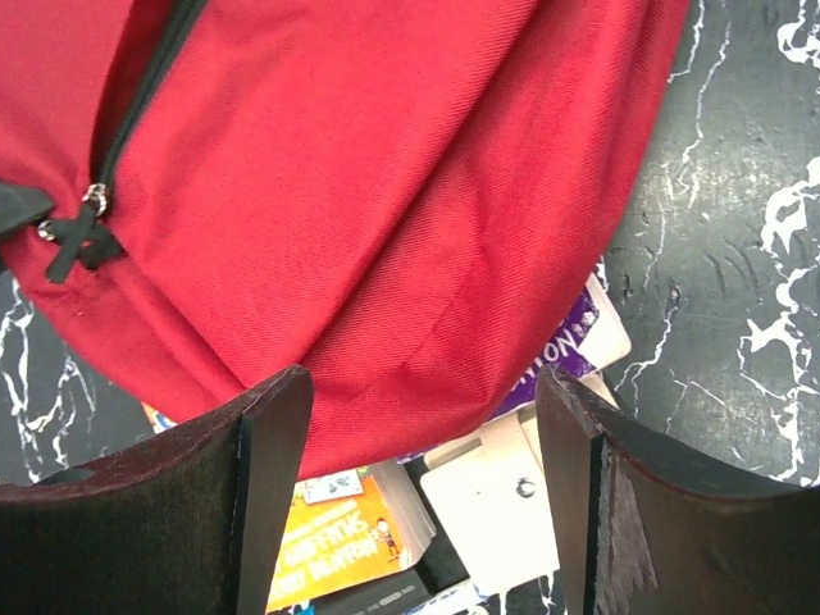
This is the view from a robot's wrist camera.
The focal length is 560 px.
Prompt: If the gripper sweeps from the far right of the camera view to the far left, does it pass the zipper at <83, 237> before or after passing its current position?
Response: after

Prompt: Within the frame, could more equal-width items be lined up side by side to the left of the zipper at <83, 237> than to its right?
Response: no

